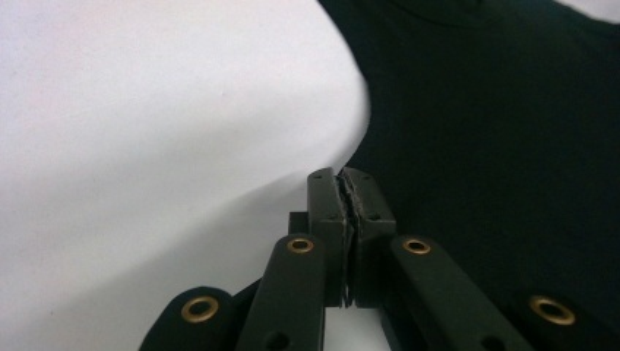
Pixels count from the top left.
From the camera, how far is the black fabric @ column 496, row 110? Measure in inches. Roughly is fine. Estimated at 7 inches.
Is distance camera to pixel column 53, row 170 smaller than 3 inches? Nope.
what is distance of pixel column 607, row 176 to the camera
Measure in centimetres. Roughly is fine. That's 18 centimetres.
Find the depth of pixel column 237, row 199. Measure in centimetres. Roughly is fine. Close to 12 centimetres.
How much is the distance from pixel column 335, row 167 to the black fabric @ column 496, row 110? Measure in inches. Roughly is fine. 4 inches or so.
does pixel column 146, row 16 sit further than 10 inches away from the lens Nope.
